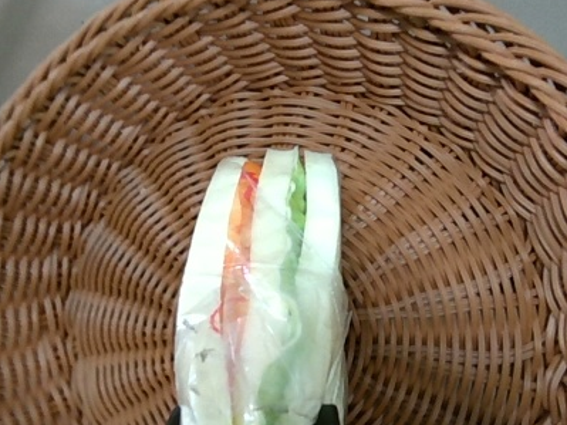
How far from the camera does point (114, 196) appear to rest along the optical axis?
0.274 metres

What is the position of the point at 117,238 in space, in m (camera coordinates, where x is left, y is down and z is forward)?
(0.081, 0.013, 0.269)

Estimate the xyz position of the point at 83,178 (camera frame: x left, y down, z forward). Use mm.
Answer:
(96, -16, 266)

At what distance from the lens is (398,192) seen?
0.753ft

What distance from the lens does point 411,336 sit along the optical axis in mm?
226

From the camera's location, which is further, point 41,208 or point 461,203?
point 41,208

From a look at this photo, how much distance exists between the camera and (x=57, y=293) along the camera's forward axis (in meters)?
0.275

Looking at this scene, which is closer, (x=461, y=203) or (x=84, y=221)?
(x=461, y=203)

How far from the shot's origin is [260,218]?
0.580ft

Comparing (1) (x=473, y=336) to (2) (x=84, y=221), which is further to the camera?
(2) (x=84, y=221)

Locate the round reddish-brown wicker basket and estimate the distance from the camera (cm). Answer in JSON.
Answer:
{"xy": [513, 238], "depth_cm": 21.8}

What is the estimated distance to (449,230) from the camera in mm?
224

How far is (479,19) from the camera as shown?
0.184m

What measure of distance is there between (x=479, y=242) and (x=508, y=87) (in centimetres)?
6.4

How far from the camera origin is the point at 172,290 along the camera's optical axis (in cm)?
25.3

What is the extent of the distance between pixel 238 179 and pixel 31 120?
11.0 cm

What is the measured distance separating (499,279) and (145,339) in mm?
159

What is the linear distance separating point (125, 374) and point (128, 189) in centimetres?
8.9

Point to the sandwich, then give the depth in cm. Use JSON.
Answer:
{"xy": [265, 337], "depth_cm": 15.0}
